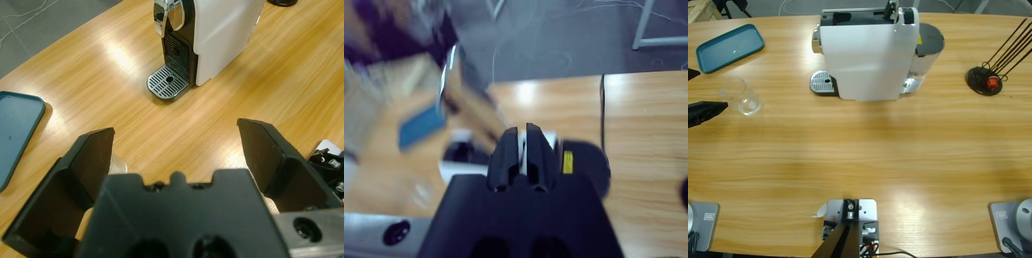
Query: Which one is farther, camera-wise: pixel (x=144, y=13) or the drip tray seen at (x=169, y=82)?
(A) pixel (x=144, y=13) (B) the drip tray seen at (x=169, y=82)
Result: A
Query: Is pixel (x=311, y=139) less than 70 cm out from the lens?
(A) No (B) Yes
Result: B
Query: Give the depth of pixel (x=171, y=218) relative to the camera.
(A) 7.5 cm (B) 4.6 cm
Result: B
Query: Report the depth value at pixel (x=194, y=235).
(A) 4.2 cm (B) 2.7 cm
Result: A
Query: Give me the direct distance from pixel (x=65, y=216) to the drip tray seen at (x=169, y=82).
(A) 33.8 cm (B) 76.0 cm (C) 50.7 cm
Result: A
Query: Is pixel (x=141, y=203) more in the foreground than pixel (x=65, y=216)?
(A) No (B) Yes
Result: B
